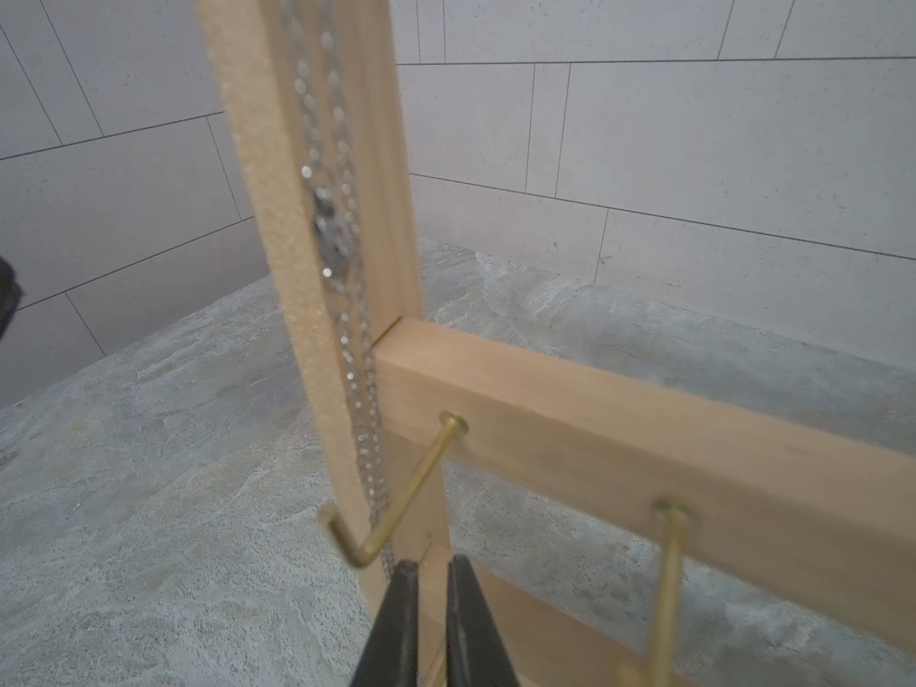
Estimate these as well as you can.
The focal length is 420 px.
Where along the depth axis is the brass hook at (359, 554), counting from the camera? Round it. approximately 0.07 m
Which side would I find the brass hook at (359, 554) on relative to my fingers, left or right? left
How far is the brass hook at (359, 554) from the tool's pointing line, up or down, in the wrist camera image? Round it. 0.03 m up
